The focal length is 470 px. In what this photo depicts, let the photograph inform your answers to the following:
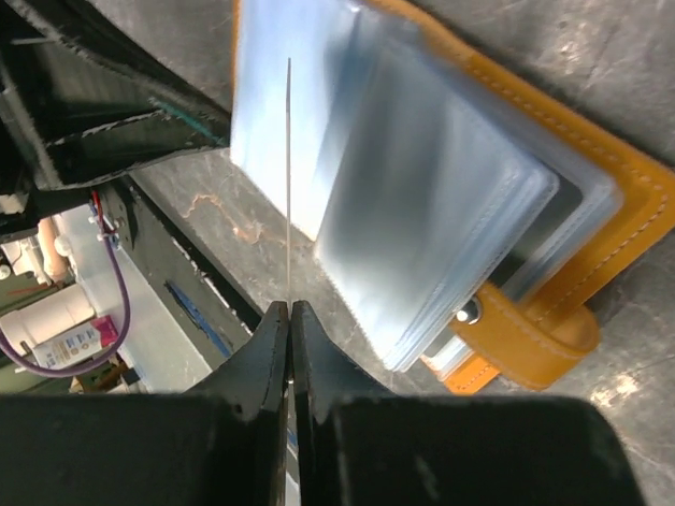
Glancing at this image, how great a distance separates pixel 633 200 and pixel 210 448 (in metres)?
0.10

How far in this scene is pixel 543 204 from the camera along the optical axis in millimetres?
104

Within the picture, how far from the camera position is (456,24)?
123mm

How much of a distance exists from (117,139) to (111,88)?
2.3 centimetres

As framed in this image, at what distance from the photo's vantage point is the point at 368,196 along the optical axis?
6.01 inches

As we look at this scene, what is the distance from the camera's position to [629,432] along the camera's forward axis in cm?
13.5

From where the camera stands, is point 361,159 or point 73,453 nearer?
point 73,453

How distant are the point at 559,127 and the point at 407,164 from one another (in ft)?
0.13

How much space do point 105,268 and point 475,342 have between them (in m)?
0.61

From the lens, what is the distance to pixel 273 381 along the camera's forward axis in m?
0.08

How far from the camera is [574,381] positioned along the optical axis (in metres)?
0.14

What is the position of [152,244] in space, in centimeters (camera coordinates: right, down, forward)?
(-16.6, -0.8, 40.2)

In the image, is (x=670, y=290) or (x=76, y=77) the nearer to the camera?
(x=670, y=290)

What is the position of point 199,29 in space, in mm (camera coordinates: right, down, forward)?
(-65, -105, 212)

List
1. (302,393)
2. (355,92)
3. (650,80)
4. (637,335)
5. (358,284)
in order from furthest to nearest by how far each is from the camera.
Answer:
(358,284)
(355,92)
(637,335)
(650,80)
(302,393)

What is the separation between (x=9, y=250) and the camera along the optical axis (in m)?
1.25

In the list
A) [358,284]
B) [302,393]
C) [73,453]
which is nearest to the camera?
[73,453]

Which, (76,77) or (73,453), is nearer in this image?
(73,453)

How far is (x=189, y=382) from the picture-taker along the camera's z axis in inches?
19.93

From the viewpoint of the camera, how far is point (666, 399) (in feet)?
0.41

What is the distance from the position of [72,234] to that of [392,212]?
0.74 m

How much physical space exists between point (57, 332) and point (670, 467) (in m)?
0.98

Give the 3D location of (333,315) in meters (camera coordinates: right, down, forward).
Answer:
(-0.002, 0.030, 0.226)
